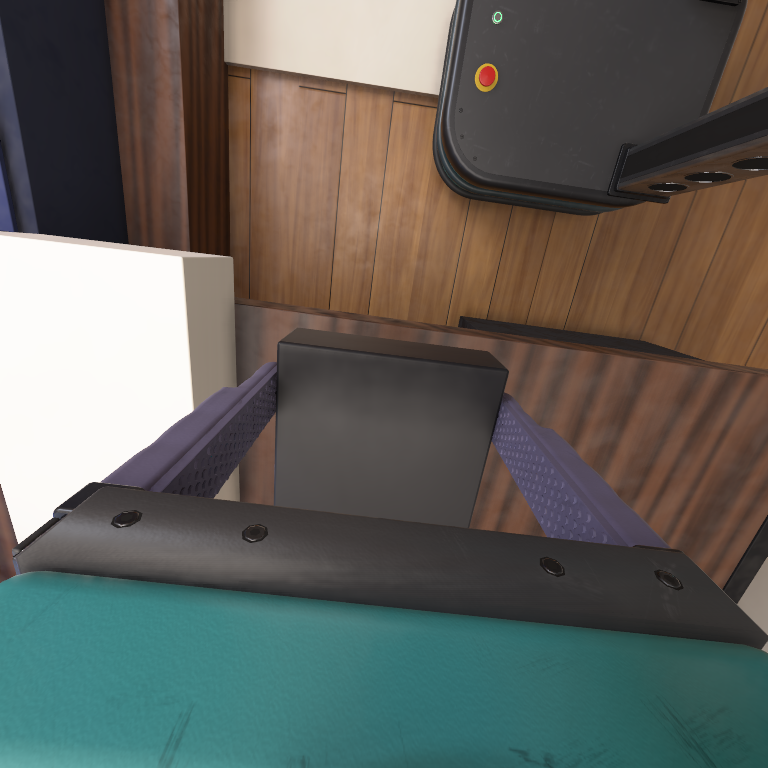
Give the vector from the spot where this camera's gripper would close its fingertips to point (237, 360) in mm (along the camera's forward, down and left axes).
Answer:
(247, -38, 190)

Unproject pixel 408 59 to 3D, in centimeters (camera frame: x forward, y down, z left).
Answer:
(92.2, -84.4, -6.4)

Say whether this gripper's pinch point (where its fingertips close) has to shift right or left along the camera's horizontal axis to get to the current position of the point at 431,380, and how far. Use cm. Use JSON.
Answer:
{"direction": "right", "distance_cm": 2.3}

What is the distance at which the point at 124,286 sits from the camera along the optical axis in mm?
319

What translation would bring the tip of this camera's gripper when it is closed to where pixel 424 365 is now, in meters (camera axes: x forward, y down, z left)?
(-0.027, -0.017, -0.019)

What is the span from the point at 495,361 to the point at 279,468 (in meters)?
0.136

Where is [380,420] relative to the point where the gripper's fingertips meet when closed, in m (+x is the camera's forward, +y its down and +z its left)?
(-0.016, 0.012, 0.004)

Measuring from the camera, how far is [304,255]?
1109mm

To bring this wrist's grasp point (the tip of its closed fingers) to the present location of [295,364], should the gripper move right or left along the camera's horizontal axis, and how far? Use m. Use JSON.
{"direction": "left", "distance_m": 0.047}

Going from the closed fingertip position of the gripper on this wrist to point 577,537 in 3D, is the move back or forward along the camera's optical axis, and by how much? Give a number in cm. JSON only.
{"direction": "back", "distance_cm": 9.7}

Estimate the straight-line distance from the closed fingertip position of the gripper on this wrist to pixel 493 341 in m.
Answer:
0.278

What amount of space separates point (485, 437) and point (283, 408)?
0.364 ft

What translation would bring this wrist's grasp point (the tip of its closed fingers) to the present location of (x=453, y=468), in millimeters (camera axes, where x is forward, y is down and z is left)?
(-7, 41, -38)

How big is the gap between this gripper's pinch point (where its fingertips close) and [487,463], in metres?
0.345

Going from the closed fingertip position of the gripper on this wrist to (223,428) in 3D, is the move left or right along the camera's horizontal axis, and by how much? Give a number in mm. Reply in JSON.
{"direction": "left", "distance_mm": 59}

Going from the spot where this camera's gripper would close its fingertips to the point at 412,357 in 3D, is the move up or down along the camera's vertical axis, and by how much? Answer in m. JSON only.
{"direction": "up", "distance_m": 0.021}

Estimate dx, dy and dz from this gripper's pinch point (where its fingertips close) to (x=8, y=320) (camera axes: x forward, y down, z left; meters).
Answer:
(0.122, -0.067, 0.352)

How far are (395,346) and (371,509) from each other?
3.85 inches

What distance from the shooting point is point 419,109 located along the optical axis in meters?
0.979

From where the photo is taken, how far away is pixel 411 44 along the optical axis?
91.2 cm
